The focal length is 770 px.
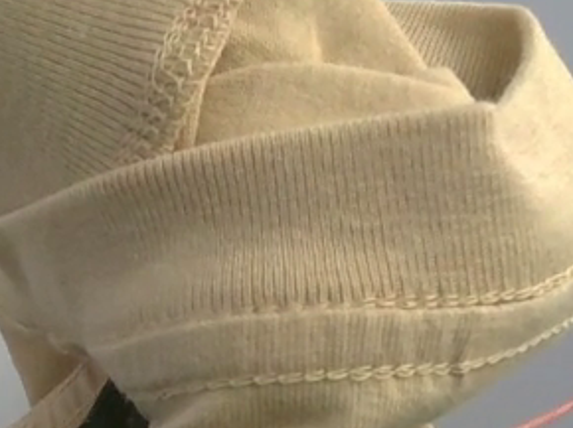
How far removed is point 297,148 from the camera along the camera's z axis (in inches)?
3.52

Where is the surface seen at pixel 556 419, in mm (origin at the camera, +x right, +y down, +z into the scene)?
(236, 182, 696)

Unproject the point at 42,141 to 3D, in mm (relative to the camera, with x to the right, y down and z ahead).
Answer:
(-32, -10, 100)

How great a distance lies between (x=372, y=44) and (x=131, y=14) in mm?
36

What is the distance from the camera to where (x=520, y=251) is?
0.094 meters

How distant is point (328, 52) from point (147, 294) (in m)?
0.044

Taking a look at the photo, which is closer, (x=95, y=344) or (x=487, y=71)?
(x=95, y=344)

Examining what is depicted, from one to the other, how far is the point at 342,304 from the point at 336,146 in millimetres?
18

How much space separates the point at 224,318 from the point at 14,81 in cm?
4.4

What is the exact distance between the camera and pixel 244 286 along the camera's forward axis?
86 millimetres

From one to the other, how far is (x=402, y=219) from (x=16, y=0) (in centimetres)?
5.6

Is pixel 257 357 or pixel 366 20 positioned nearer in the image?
pixel 257 357

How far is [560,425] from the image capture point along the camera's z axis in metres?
0.695

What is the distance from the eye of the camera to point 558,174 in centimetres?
10.4

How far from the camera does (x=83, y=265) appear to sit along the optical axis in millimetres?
97

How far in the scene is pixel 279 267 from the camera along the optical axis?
0.286 feet

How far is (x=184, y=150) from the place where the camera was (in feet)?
0.294

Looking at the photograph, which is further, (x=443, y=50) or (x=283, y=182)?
(x=443, y=50)

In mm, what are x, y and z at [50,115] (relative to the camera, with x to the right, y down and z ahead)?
(-31, -13, 99)

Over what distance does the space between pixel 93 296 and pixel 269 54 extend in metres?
0.040

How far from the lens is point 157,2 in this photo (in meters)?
0.096
